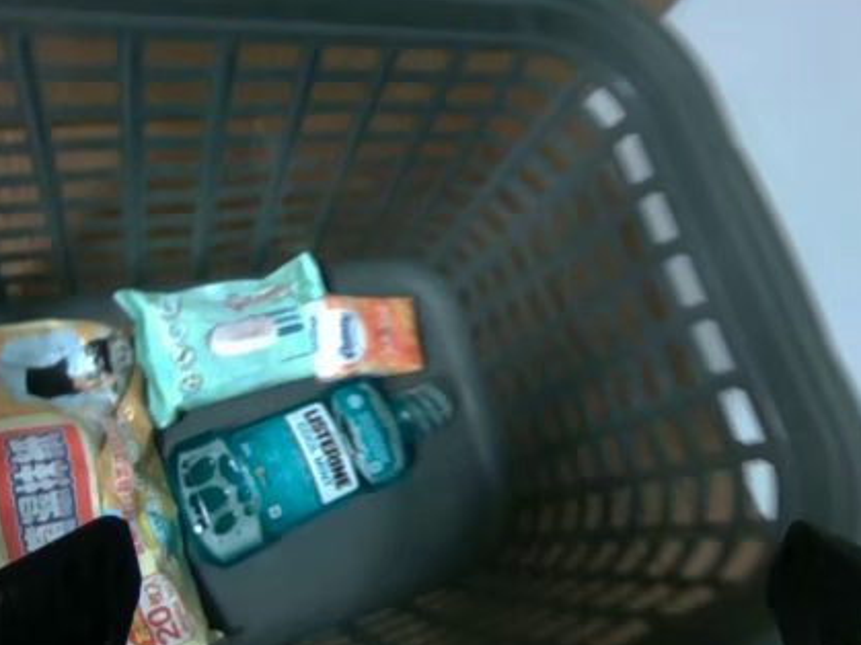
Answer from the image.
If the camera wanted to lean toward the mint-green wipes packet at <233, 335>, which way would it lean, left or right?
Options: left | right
left
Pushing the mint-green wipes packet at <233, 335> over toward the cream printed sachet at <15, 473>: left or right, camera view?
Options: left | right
left
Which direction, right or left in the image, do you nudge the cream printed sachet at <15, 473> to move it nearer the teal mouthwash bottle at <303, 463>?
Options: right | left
right
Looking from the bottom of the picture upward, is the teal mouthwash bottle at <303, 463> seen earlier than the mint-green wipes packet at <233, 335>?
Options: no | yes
yes
